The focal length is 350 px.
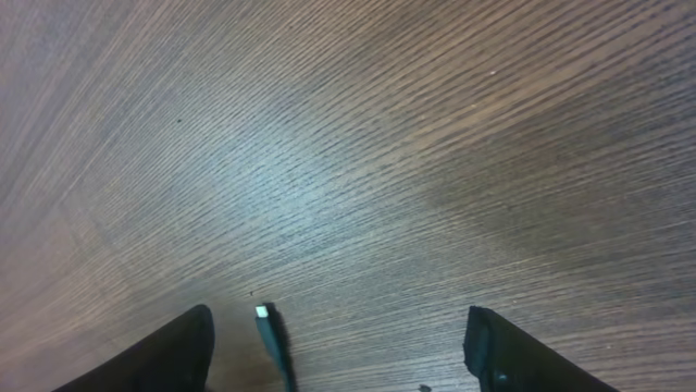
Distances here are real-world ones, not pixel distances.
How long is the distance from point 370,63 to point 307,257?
0.10 m

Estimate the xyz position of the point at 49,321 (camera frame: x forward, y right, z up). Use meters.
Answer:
(0.333, -0.282, -0.121)

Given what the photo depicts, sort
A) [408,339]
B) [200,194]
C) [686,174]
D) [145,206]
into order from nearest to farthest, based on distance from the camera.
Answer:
[686,174] < [408,339] < [200,194] < [145,206]

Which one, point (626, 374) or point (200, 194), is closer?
point (626, 374)

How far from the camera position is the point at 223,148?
0.19 metres

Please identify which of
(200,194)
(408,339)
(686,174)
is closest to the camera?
(686,174)

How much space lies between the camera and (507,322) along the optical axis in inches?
3.19

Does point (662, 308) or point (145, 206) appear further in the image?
point (145, 206)

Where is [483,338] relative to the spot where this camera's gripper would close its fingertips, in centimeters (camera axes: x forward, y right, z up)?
(-0.8, 3.5, -0.1)

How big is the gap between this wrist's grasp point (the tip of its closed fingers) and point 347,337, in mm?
95

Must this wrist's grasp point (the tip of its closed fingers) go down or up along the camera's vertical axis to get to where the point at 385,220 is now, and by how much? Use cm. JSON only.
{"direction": "up", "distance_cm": 2.3}

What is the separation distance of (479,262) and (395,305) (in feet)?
0.15

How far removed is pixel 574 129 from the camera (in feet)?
0.39

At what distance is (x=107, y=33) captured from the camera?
0.695 ft

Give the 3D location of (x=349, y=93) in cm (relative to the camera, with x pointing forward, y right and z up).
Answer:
(15.3, 0.2, 4.4)

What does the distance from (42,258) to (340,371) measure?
0.30 meters

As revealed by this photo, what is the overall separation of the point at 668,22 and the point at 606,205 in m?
0.06

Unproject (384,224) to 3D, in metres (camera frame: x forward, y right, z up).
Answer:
(0.159, 0.018, -0.013)

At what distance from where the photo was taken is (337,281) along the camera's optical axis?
0.18m

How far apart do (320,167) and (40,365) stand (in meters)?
0.41

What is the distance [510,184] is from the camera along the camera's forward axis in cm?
13.3

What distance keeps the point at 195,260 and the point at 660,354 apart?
0.23 metres

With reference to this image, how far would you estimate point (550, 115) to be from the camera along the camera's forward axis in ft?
0.40

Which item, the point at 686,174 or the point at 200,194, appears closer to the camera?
the point at 686,174

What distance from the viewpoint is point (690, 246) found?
4.46 inches

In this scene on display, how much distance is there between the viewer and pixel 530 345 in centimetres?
7.0

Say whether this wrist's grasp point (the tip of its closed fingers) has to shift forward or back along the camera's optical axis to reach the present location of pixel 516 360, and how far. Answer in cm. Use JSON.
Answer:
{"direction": "back", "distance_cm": 2.4}
